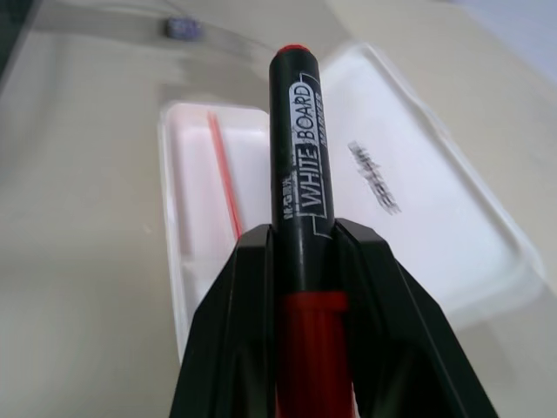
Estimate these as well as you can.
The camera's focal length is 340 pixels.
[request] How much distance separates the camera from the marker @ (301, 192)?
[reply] 9 cm.
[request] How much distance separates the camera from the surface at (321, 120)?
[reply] 11 cm.
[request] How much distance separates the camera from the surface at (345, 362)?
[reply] 7 cm.
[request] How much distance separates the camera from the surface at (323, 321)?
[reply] 7 cm.
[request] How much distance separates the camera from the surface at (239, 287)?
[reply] 7 cm.
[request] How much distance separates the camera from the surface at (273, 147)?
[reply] 10 cm.
